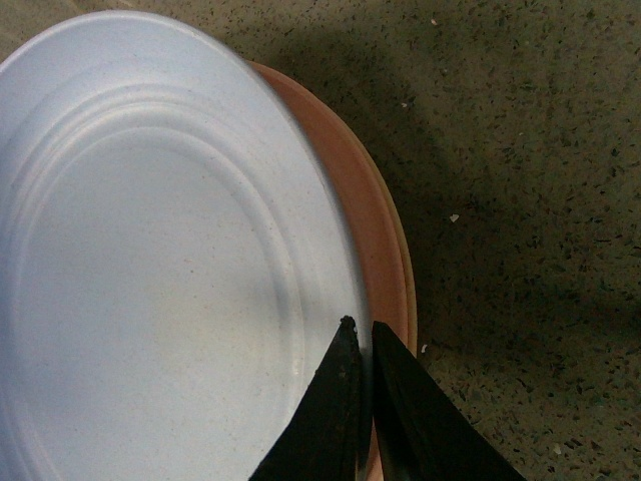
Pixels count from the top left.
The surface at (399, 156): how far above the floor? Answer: roughly 0.0 cm
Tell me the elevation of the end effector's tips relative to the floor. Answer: roughly 6.0 cm
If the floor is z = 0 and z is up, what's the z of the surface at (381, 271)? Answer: roughly 3.5 cm
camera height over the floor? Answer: roughly 15.3 cm
